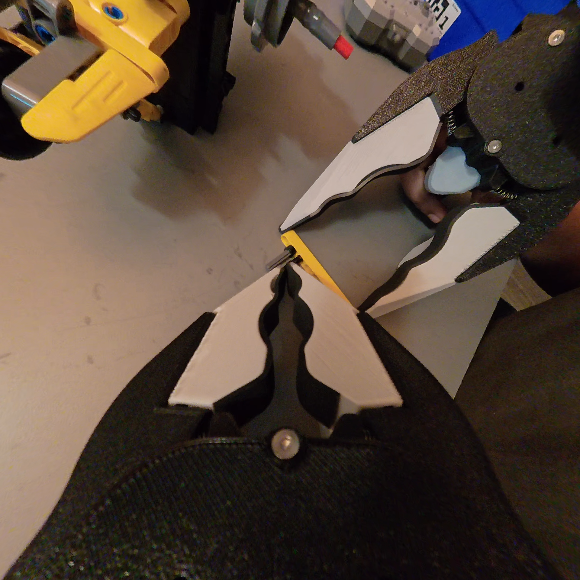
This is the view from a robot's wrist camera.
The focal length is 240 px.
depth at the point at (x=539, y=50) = 11cm
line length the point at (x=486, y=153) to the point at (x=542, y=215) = 4cm
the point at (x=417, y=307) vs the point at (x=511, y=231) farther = the point at (x=417, y=307)
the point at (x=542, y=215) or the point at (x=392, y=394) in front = the point at (x=392, y=394)
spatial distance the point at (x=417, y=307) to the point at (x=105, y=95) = 21cm
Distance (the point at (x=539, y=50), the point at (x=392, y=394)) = 16cm
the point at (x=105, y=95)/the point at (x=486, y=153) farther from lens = the point at (x=486, y=153)
